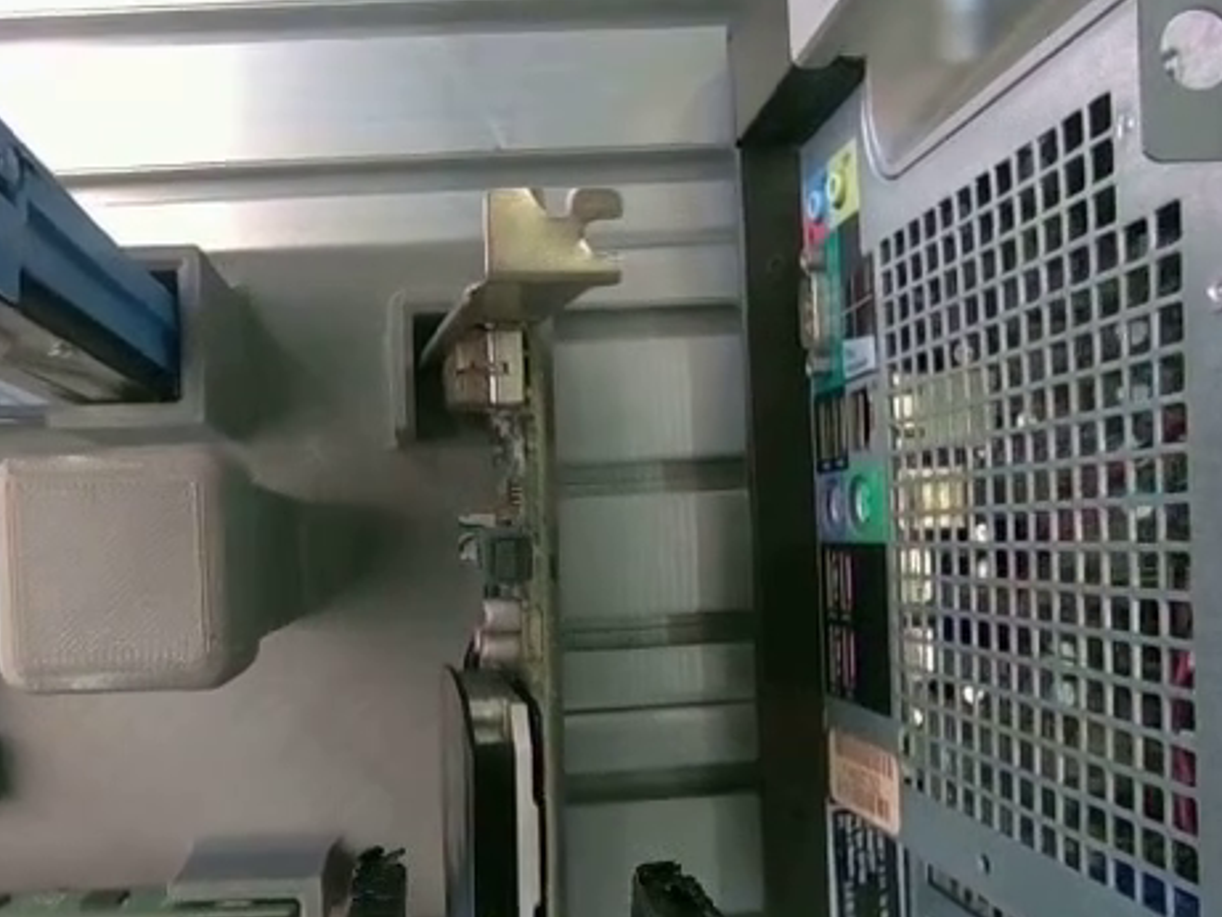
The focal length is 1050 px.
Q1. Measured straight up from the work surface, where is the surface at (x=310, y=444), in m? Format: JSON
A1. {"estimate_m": 0.000}

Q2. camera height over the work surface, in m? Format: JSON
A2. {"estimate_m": 0.265}

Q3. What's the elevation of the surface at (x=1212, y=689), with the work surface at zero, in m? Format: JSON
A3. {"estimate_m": 0.145}

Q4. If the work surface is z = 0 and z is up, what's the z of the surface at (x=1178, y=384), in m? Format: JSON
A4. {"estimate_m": 0.138}

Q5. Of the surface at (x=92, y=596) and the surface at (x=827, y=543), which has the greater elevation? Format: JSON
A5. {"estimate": "surface at (x=92, y=596)"}

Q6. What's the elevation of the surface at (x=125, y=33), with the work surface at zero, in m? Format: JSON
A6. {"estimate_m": 0.000}

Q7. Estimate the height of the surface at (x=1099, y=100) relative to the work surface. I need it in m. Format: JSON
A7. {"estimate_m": 0.129}

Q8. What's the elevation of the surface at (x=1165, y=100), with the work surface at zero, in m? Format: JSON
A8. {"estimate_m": 0.155}

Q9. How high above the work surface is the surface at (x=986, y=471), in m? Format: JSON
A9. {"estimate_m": 0.094}

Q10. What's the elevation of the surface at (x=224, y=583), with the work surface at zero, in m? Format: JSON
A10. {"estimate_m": 0.142}

